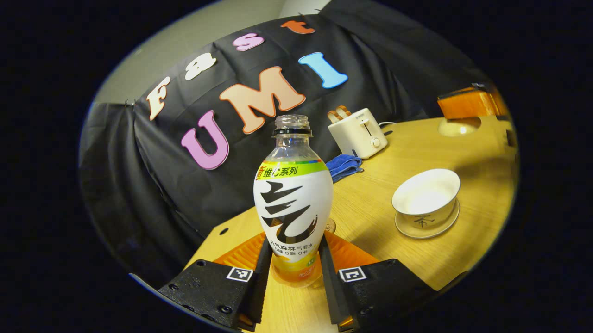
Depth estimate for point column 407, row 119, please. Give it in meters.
0.695 meters.
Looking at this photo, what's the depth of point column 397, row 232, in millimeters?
145 millimeters.
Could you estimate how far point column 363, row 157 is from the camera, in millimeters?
447 millimeters.
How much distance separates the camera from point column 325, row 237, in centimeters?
12.0 centimeters.
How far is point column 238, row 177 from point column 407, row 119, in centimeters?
107.2 centimeters.
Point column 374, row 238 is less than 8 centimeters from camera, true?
No.
